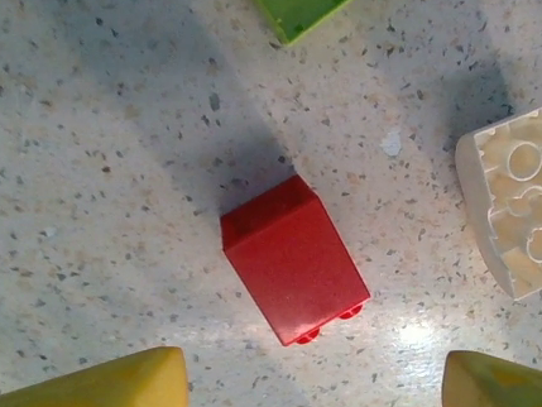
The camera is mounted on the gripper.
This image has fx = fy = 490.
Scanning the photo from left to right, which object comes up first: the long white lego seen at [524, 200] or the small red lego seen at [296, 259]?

the small red lego

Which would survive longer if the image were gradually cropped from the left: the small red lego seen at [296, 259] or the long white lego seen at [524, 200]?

the long white lego

